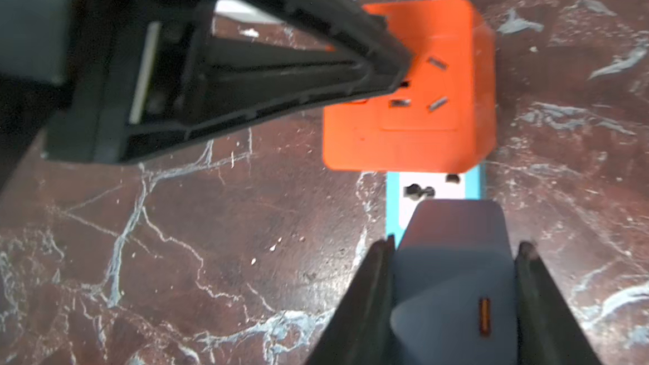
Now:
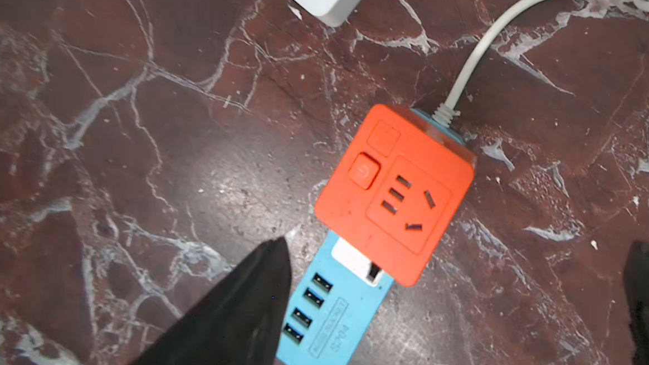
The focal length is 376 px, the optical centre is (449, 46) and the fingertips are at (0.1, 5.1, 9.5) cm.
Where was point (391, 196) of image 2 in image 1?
[395, 90]
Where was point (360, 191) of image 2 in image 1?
[360, 109]
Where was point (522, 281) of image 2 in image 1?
[621, 130]
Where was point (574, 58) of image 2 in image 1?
out of view
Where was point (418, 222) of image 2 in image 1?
[438, 96]
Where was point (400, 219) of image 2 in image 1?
[418, 106]
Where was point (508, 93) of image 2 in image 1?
out of view
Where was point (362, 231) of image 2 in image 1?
[386, 147]
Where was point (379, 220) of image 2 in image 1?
[397, 124]
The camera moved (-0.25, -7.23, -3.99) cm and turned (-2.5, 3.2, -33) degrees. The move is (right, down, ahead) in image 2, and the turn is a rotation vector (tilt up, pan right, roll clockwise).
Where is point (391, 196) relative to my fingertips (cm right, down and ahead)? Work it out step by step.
In image 1: (395, 90)
Lens distortion: small
With the camera's turn undone = (395, 90) rotated by (2.5, -3.2, 33) degrees = (364, 32)
Disparity in y = 32 - 196 = -164 px
Pixels from centre = 32 - 46 = -14 px
Depth = (focal length × move down - pixels from centre × move ahead) / disparity = (376 × (-7.23) - (-14) × (-3.99)) / (-164) = (-2718.48 - 55.86) / (-164) = -2774.34 / (-164) = 16.9 cm
Right of the camera ≈ -2.6 cm
Down from the camera ≈ 6.3 cm
From the fingertips = (right, down, depth) - fingertips = (-2.6, 6.3, 16.9) - (0.1, 5.1, 9.5) = (-2.7, 1.2, 7.4) cm
Is that point where the fingertips would close? no
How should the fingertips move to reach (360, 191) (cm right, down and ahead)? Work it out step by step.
In image 1: (360, 109)
Lens distortion: small
With the camera's turn undone = (360, 109) rotated by (2.5, -3.2, 33) degrees = (323, 29)
Disparity in y = 29 - 191 = -162 px
Pixels from centre = 29 - 46 = -17 px
Depth = (focal length × move down - pixels from centre × move ahead) / disparity = (376 × (-7.23) - (-17) × (-3.99)) / (-162) = (-2718.48 - 67.83) / (-162) = -2786.31 / (-162) = 17.2 cm
Right of the camera ≈ -4.1 cm
Down from the camera ≈ 6.2 cm
From the fingertips = (right, down, depth) - fingertips = (-4.1, 6.2, 17.2) - (0.1, 5.1, 9.5) = (-4.2, 1.1, 7.7) cm
Is that point where the fingertips would close? no
